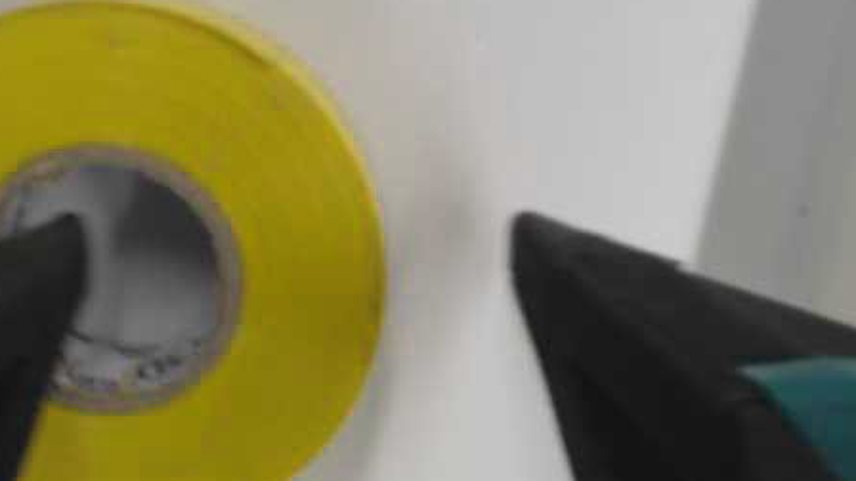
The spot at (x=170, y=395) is 2.1 centimetres above the table.
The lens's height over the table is 17.5 centimetres.
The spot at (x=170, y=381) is 2.0 centimetres above the table.
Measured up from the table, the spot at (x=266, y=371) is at 2.2 centimetres.
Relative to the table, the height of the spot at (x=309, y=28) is 0.0 centimetres.
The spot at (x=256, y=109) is 2.3 centimetres above the table.
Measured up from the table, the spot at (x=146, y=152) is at 2.2 centimetres.
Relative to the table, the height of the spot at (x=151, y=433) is 2.1 centimetres.
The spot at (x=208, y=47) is 2.3 centimetres above the table.
